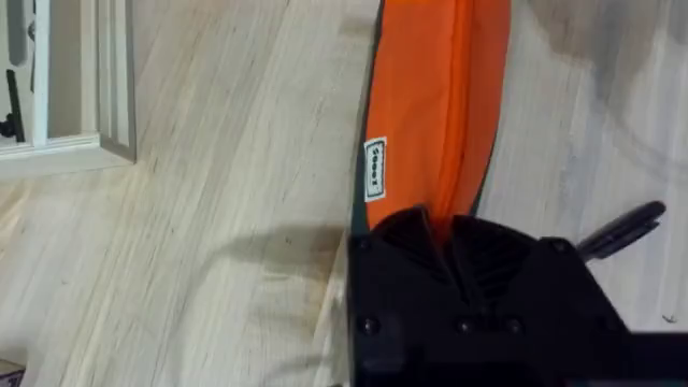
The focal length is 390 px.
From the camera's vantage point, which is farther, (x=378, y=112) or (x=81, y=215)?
(x=81, y=215)

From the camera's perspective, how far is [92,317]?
270mm

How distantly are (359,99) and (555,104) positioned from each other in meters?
0.14

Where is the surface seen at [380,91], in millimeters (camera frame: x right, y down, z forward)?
(24, -64, 236)

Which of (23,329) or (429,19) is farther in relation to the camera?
(23,329)

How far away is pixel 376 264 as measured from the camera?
0.13m

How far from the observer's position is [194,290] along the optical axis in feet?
0.89

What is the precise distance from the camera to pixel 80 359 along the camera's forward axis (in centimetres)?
26.5

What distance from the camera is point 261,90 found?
0.30 metres

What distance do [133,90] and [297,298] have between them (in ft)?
0.66

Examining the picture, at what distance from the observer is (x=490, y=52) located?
22.4 centimetres

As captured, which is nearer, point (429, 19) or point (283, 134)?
point (429, 19)

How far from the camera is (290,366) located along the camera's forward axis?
25.9 cm

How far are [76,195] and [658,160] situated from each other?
0.42 metres

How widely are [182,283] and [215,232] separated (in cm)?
4.1

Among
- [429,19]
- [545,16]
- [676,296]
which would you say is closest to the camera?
[429,19]

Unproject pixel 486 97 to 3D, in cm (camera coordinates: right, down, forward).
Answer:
(8.2, -5.6, 22.0)

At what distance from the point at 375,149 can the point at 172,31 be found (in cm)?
19.9

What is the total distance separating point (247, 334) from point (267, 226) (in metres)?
0.07

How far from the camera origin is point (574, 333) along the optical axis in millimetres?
103

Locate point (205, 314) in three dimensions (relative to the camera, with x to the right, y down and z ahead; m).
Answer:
(-0.092, 0.080, 0.267)

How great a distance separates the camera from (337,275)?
10.58 inches

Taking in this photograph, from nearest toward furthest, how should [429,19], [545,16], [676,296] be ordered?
[429,19] < [676,296] < [545,16]
